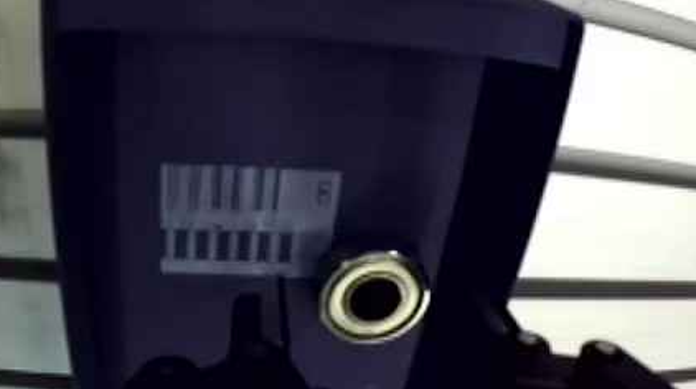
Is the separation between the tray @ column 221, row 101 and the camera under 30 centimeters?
yes

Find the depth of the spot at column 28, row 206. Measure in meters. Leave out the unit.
0.171

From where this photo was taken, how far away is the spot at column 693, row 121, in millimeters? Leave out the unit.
201

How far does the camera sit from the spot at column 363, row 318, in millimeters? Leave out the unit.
188

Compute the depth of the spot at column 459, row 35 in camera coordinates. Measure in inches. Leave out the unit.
5.6

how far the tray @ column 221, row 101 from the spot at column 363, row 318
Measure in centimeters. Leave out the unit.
7.7

